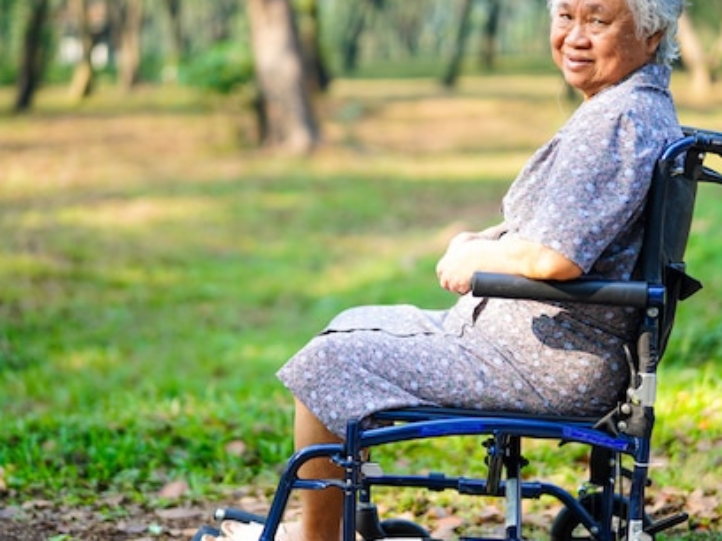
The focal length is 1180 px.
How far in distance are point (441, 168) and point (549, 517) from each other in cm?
1257

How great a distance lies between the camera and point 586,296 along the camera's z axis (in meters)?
2.88

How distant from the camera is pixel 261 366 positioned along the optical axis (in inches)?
296

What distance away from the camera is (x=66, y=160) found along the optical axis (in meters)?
16.9

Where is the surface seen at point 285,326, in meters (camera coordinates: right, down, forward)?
(-0.56, 0.42, 8.85)

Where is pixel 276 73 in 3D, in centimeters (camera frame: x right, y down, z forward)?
(-121, -285, 1709)

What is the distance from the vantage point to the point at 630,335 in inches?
122

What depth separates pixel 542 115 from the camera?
24088mm

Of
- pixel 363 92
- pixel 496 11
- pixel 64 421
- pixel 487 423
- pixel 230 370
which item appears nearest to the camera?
pixel 487 423

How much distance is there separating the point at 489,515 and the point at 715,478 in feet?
3.06

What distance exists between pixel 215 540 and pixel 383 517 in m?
1.19

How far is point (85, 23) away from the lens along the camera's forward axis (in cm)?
2708

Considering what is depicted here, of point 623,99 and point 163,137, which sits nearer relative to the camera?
point 623,99

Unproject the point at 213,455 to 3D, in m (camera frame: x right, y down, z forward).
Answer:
(-0.65, 0.81, 5.21)

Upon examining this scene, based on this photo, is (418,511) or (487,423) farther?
(418,511)

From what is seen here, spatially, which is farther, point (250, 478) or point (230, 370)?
point (230, 370)

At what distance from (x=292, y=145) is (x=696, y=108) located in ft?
31.7

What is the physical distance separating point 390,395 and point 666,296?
766mm

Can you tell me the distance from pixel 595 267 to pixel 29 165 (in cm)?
1412

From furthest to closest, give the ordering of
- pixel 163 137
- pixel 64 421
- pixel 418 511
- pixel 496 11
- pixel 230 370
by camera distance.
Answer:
pixel 496 11
pixel 163 137
pixel 230 370
pixel 64 421
pixel 418 511

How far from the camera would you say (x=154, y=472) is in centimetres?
503

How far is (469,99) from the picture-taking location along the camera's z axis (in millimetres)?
26801

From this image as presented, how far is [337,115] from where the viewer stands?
2308 centimetres
